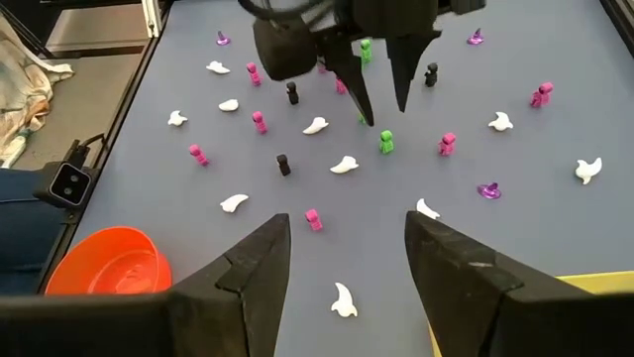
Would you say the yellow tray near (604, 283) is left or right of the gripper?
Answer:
Right
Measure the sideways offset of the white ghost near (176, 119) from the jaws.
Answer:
Left by 0.210 m
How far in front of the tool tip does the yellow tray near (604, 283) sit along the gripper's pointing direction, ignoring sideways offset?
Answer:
0.123 m
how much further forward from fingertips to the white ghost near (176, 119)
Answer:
0.365 m
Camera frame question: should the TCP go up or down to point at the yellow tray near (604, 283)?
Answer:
Down
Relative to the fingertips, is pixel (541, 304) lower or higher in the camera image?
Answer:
Lower
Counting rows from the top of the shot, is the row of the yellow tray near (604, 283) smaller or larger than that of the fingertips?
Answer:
Larger
